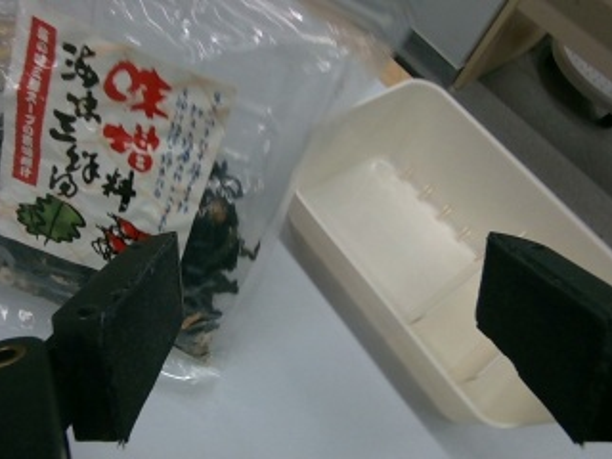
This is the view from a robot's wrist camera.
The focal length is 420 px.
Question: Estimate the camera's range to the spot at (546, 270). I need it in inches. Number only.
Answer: 3.1

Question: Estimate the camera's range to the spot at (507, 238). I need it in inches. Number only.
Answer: 3.6

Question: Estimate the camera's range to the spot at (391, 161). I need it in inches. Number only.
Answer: 15.4

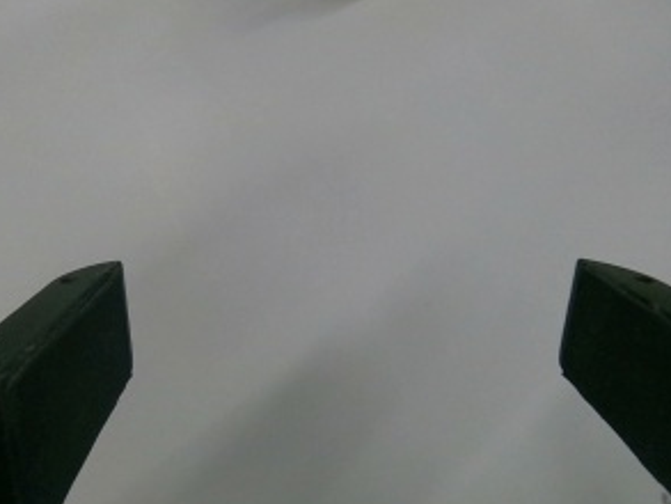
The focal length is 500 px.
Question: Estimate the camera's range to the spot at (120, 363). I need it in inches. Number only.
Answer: 3.5

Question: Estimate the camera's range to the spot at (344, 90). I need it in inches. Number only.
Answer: 8.5

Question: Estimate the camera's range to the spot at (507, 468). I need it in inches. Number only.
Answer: 5.3

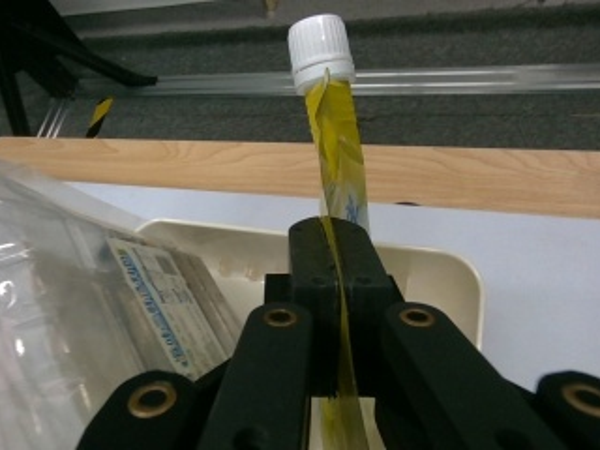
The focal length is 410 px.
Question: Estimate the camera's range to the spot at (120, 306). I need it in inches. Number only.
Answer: 7.2

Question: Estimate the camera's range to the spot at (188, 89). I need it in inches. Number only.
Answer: 52.2

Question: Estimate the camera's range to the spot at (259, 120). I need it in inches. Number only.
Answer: 48.2

